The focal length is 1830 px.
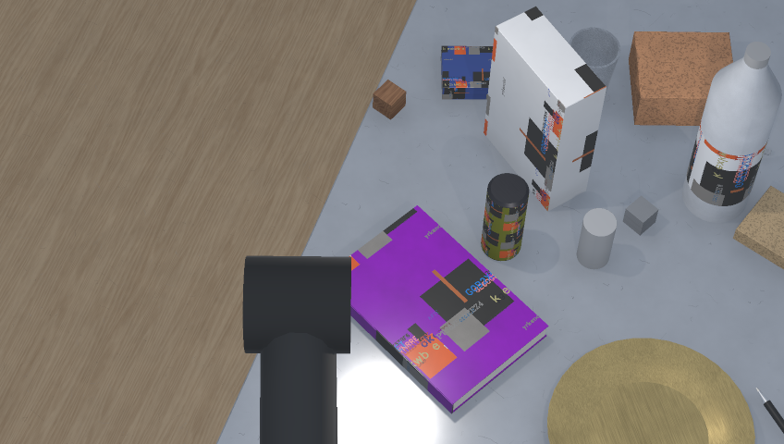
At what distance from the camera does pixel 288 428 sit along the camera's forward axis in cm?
144.4

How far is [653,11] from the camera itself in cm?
264.1

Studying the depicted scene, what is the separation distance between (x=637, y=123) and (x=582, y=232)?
0.246 metres

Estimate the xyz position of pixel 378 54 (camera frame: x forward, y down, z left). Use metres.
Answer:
(3.751, -0.344, 0.027)

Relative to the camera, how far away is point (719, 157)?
2327mm

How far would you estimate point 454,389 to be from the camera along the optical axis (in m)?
2.268

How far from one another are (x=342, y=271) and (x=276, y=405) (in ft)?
0.389

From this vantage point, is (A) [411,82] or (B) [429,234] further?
(A) [411,82]

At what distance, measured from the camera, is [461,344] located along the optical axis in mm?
2303

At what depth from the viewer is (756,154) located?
7.631 feet

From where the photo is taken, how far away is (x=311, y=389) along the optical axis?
1451mm

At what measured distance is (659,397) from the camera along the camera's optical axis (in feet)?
7.524

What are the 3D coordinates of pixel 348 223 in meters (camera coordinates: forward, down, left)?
(2.430, 0.002, 0.058)

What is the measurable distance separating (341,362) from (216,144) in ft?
4.505

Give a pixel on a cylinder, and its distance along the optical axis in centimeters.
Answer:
(596,238), 233.6 centimeters

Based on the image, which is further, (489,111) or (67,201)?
(67,201)

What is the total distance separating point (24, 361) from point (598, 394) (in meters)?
1.404

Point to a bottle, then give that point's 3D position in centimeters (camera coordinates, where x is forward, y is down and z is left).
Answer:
[732, 137], at (228.4, -10.6, -42.5)

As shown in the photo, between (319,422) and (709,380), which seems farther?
(709,380)
